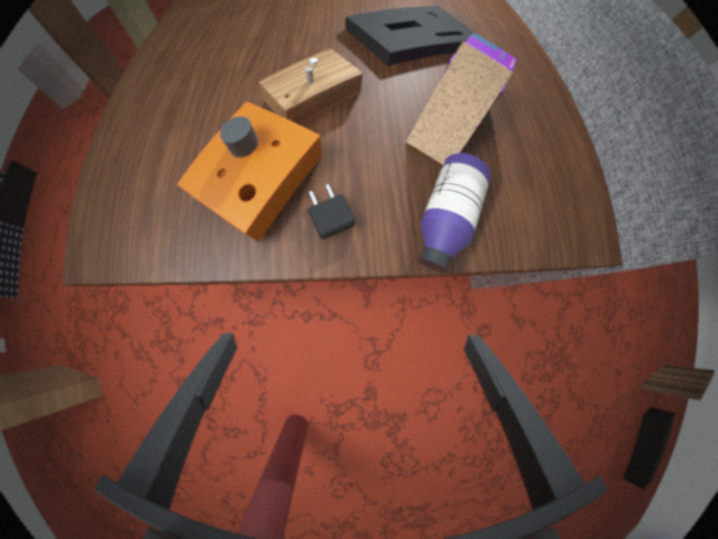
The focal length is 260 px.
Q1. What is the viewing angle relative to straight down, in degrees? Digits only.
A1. 8

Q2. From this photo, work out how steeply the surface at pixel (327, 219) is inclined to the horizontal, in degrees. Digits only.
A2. 0

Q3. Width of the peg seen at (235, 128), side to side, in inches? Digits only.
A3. 1.3

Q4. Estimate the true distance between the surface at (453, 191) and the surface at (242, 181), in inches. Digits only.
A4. 8.1

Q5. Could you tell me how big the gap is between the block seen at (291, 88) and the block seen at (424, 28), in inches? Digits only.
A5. 2.9

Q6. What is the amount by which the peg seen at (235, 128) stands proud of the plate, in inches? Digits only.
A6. 1.2

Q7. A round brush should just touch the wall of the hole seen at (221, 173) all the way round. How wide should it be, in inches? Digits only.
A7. 0.4

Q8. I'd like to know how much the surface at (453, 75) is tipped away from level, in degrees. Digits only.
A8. 55

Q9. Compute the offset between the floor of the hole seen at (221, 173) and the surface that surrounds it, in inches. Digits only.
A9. 0.2

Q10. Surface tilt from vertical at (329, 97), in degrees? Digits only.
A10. 0

